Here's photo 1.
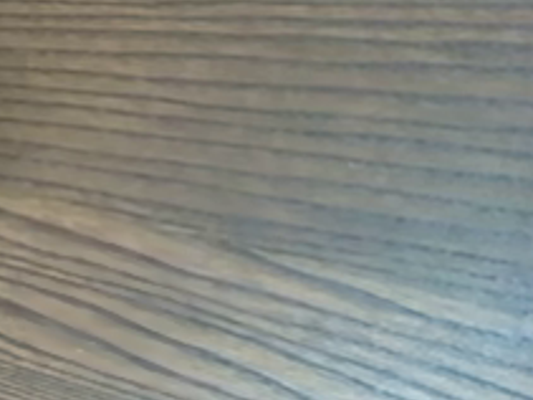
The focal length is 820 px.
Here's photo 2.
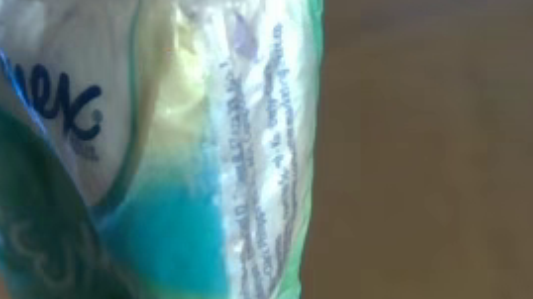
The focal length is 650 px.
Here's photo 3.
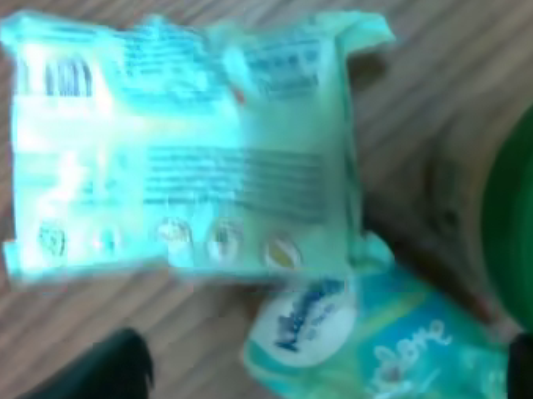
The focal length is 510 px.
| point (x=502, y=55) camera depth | 15.8 centimetres. |
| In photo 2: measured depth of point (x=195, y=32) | 6.5 centimetres. |
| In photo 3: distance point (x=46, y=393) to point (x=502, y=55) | 15.5 centimetres. |
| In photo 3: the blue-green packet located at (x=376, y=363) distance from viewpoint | 14.0 centimetres. |
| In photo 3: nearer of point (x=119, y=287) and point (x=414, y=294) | Point (x=414, y=294). |
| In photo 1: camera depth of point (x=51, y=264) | 28.0 centimetres. |
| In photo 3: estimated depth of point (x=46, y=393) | 7.3 centimetres. |
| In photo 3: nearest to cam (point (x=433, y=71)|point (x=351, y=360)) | Point (x=351, y=360). |
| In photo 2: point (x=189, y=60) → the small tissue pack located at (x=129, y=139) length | 1.1 centimetres. |
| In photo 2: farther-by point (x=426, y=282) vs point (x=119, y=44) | 16.5 centimetres. |
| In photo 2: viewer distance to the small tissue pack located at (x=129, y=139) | 6.9 centimetres. |
